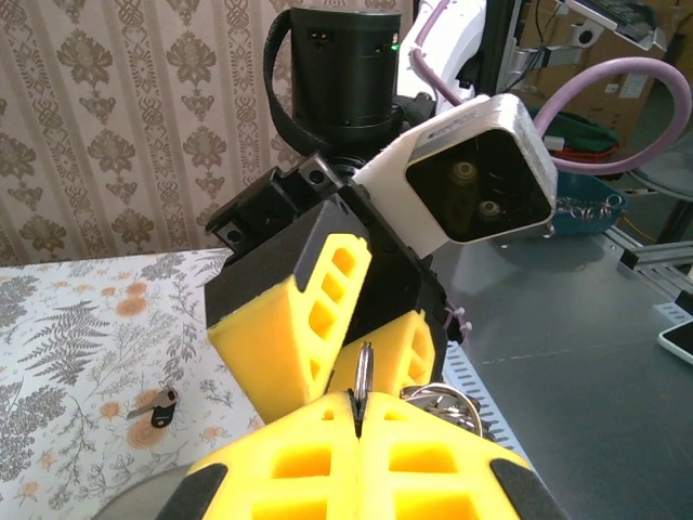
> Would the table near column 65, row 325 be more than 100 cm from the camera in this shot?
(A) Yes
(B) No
(B) No
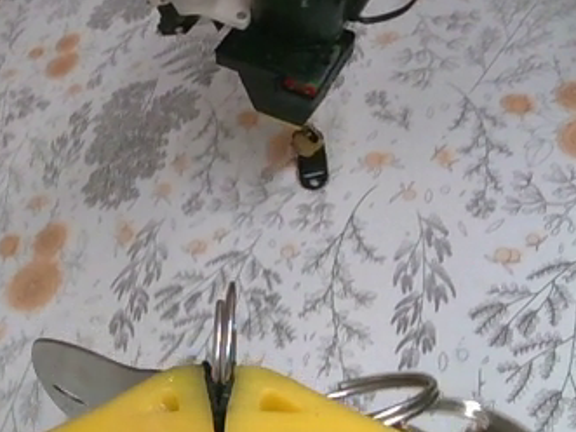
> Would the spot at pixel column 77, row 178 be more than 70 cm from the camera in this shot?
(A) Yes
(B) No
(B) No
